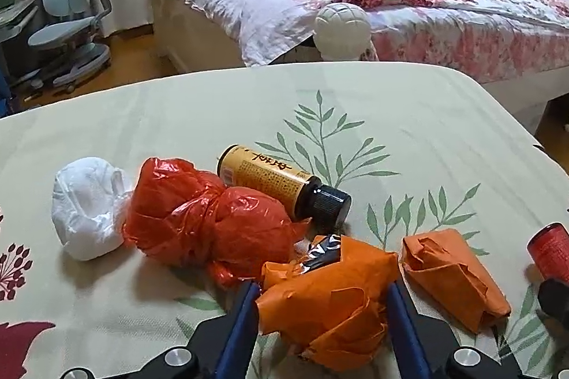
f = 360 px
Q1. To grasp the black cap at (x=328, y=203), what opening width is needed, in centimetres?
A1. roughly 1.9 centimetres

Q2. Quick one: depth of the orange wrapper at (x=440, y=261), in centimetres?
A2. roughly 14.4 centimetres

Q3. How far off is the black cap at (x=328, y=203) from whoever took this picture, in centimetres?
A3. roughly 16.7 centimetres

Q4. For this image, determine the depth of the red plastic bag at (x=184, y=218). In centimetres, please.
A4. roughly 13.6 centimetres

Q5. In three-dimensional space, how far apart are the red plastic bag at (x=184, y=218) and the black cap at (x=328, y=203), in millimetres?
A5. roughly 66 millimetres

